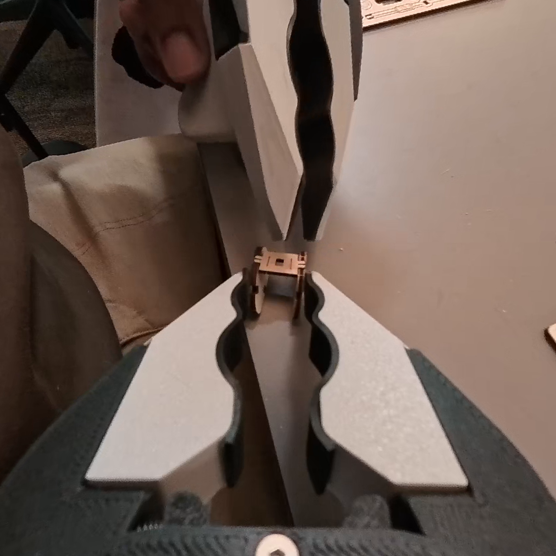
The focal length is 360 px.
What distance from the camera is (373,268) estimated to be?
17.1 cm

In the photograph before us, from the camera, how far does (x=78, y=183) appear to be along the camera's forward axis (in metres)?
0.273

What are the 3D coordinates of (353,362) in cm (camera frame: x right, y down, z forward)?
(1.8, 2.1, 8.8)

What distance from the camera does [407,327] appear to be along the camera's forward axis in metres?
0.158

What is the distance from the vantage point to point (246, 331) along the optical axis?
15.4 cm

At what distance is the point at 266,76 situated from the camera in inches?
4.94

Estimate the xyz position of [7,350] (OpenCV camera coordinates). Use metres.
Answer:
(-0.097, 0.027, 0.129)

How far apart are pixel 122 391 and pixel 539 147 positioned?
0.796ft

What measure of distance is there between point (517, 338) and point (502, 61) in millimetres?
186

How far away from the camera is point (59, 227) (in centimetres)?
25.4

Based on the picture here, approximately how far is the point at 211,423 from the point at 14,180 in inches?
5.58

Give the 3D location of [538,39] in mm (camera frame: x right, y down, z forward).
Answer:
(171, -154, 253)

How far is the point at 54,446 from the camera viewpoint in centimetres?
6.7

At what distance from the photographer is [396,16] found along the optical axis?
0.829ft

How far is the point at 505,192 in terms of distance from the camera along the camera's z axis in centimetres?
19.4
